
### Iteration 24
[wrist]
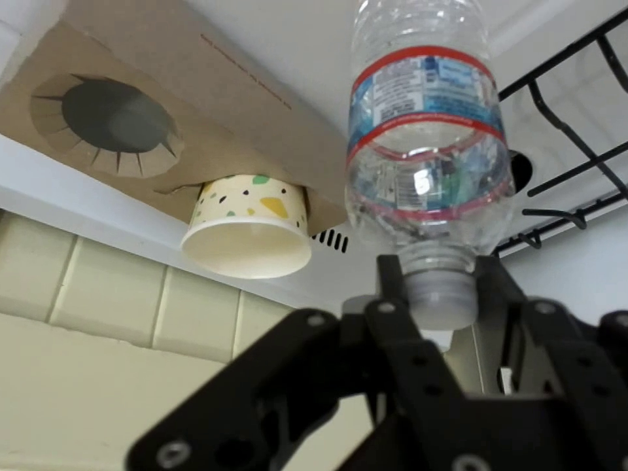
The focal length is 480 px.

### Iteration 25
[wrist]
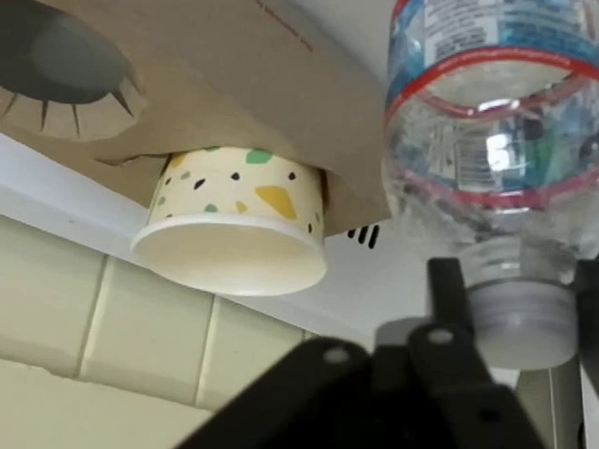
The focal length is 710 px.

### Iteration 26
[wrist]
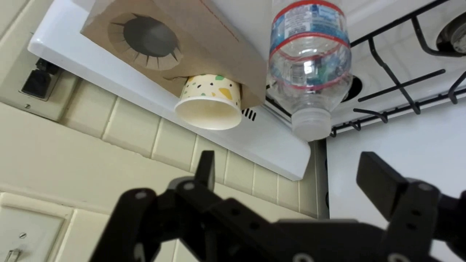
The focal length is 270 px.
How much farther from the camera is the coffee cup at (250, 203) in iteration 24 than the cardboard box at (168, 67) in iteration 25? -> 4.1 centimetres
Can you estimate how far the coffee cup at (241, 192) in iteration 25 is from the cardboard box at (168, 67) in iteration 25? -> Around 6.1 centimetres
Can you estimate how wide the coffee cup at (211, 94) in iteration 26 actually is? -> Around 7.8 centimetres
